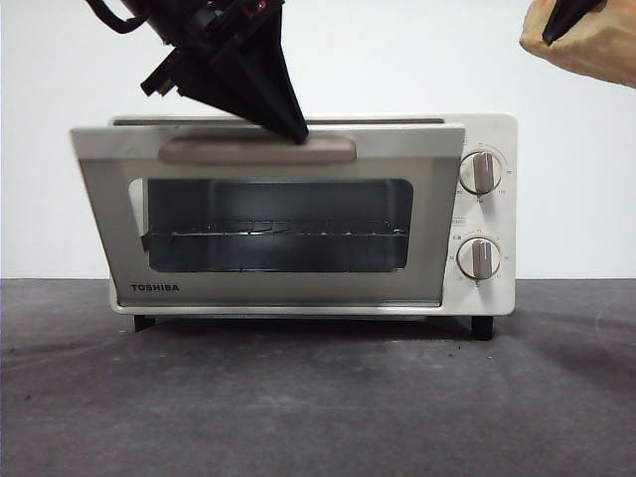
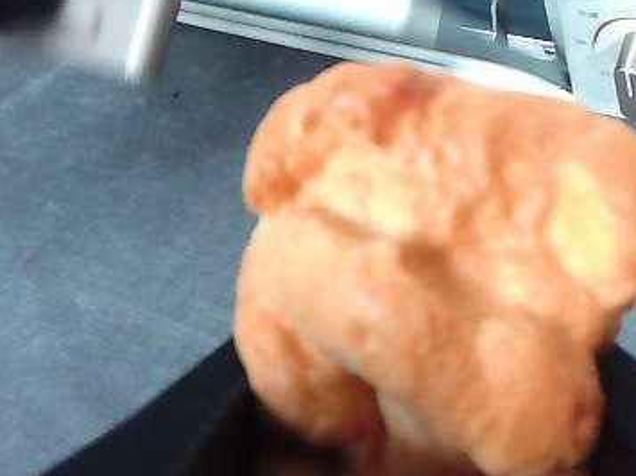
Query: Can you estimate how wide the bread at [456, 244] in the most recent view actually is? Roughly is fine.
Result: Close to 2in.
